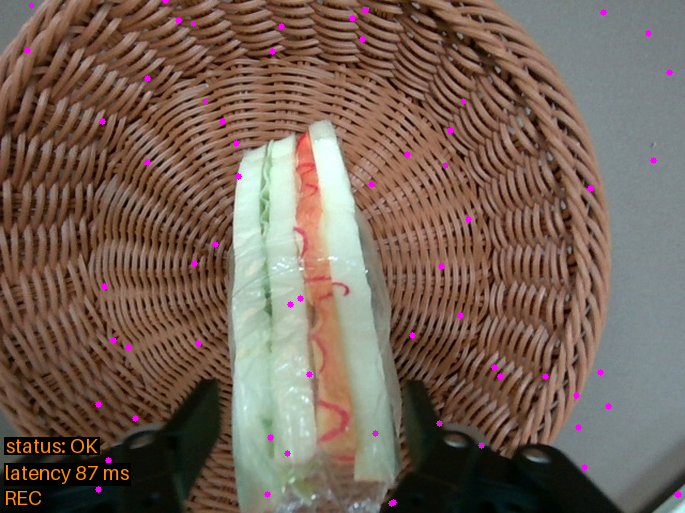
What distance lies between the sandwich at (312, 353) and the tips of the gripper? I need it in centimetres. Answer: About 4.3 centimeters.
